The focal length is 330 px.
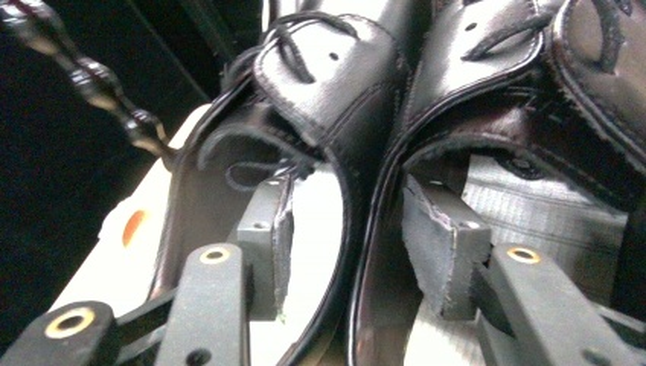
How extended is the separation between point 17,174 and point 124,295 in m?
0.735

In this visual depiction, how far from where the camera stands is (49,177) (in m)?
0.895

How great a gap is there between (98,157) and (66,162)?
0.278 ft

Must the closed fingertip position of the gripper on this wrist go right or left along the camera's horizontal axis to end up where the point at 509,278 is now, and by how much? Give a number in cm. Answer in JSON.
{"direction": "right", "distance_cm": 2.7}

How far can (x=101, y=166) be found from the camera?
1.008 m

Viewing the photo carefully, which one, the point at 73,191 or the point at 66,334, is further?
the point at 73,191

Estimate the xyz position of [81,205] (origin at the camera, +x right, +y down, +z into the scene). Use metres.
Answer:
(-0.710, 0.066, 0.970)

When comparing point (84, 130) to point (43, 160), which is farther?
point (84, 130)

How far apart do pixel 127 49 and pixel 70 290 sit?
3.514 feet

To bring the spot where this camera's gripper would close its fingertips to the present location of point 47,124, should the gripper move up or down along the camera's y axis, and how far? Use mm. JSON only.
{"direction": "up", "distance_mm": 163}

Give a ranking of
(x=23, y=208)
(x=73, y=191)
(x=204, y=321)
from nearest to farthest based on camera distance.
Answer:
(x=204, y=321)
(x=23, y=208)
(x=73, y=191)

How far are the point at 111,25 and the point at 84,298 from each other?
110.7 cm

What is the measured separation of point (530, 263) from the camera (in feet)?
0.218

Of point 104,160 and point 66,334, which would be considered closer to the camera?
point 66,334

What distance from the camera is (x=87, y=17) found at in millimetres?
1077

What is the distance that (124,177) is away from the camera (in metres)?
1.072

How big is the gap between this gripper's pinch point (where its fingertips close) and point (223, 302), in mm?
63

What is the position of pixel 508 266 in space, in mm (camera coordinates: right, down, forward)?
(37, 17, 66)

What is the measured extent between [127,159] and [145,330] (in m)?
1.175

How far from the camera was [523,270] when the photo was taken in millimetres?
65

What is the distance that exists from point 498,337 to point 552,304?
0.045 ft

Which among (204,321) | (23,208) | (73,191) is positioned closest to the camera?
(204,321)

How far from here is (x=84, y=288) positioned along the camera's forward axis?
1.314ft

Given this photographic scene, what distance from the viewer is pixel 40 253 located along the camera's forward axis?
89.4cm

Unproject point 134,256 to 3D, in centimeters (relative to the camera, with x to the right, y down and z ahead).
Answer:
(-22.9, 9.1, 40.2)

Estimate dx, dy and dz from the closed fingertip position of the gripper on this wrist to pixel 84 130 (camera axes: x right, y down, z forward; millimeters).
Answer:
(-701, -159, 845)

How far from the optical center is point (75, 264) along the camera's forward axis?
973 millimetres
